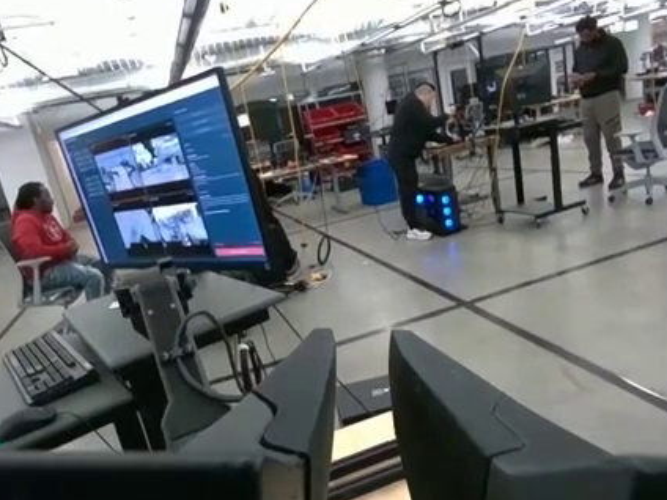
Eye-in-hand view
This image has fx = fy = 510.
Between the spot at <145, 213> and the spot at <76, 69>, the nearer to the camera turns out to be the spot at <145, 213>.
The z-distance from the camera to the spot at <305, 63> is 5.75 m.
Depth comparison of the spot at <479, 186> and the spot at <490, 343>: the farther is the spot at <479, 186>.
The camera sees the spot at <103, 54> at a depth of 5.12 m.
